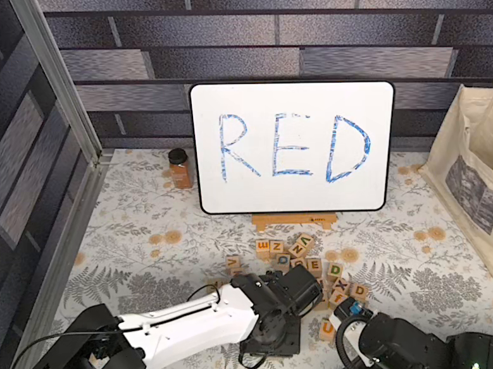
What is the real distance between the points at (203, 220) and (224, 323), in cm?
55.7
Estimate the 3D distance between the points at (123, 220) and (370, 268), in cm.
58.9
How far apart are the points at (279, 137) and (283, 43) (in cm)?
23.3
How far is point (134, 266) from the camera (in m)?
1.01
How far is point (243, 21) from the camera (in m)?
1.00
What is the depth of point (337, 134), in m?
0.96
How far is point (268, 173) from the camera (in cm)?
99.8
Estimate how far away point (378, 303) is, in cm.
96.1
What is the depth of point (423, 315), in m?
0.94
